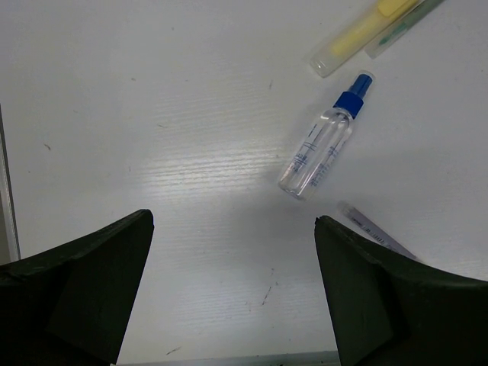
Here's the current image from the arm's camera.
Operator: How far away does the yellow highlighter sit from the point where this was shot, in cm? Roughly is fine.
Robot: 27
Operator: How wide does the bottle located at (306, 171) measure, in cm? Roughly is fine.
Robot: 3
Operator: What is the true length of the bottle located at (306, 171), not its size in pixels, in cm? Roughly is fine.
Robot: 13
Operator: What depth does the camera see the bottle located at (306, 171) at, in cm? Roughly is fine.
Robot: 27
